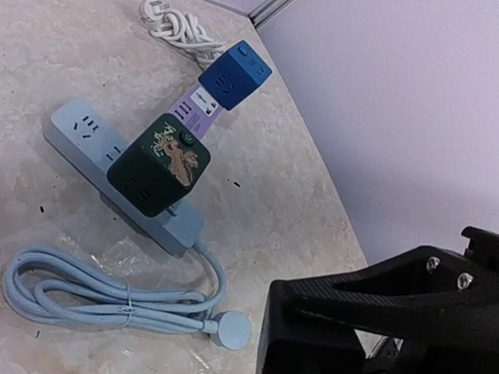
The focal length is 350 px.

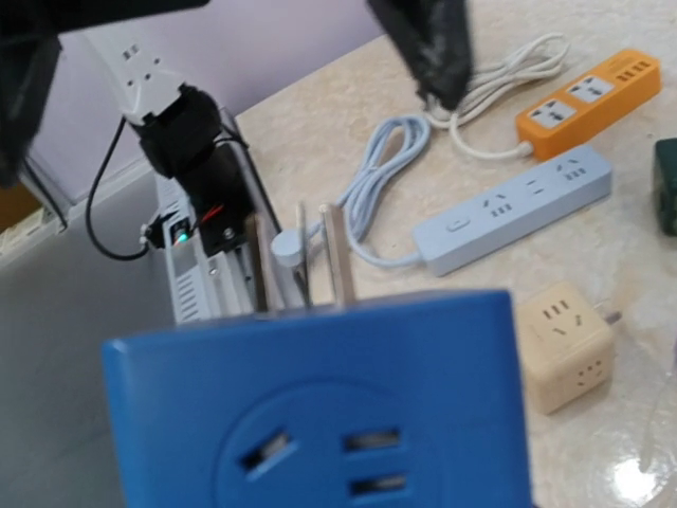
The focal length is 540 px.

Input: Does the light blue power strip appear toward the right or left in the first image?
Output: Left.
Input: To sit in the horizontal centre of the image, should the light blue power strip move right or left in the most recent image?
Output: Left.
